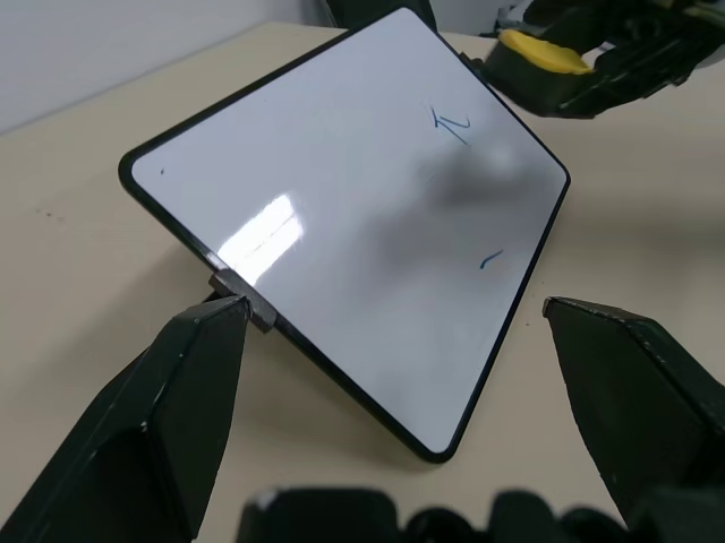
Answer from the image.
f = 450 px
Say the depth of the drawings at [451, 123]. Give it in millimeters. 306 mm, roughly.
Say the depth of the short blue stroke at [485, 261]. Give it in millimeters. 271 mm, roughly.
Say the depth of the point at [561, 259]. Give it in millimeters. 299 mm, roughly.
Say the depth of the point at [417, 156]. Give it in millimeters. 277 mm, roughly.
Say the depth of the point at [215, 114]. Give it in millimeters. 214 mm, roughly.
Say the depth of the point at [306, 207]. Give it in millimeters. 222 mm, roughly.
